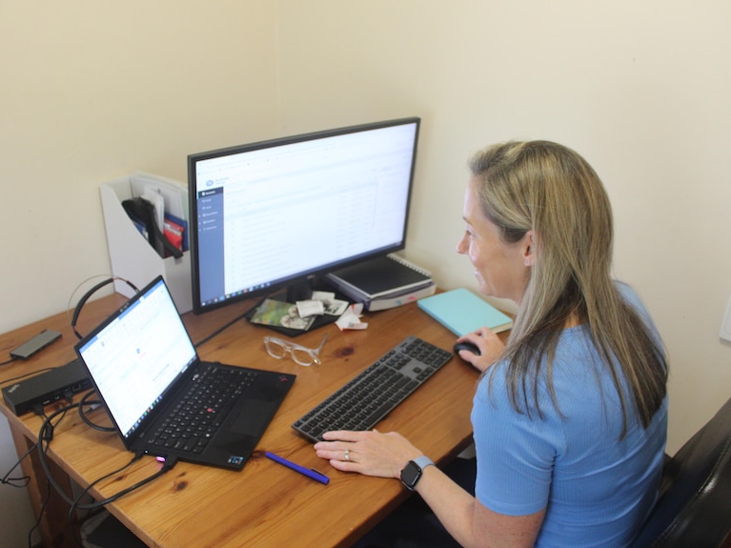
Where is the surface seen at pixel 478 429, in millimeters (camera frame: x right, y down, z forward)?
(172, 235, 989)

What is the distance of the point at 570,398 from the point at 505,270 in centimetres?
26

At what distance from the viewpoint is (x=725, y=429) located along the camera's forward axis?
0.94 m

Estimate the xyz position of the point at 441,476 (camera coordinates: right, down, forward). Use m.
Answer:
(0.13, 0.35, 1.12)

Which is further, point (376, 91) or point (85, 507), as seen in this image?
point (376, 91)

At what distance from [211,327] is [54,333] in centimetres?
34

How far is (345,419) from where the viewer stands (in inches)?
49.5

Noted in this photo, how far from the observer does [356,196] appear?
1.62 meters

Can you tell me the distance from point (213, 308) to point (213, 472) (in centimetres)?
43

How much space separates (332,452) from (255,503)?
165 mm

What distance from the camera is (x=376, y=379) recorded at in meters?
1.38

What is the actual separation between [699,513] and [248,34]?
159 centimetres

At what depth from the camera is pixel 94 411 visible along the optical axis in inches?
49.5

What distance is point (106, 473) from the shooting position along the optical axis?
1.11 m

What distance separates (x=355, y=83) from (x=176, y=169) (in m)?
0.54

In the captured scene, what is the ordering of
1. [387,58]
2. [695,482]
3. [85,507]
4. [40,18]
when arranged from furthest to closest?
1. [387,58]
2. [40,18]
3. [85,507]
4. [695,482]

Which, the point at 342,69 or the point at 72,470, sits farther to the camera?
the point at 342,69

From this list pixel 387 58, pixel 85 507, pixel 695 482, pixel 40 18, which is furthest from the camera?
pixel 387 58

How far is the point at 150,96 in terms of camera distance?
1.62 metres

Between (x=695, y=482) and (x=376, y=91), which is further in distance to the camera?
(x=376, y=91)

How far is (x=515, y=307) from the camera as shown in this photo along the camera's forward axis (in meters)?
1.72

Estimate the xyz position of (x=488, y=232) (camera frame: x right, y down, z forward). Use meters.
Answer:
(0.20, -0.07, 1.08)

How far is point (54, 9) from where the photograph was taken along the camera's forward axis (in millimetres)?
1389
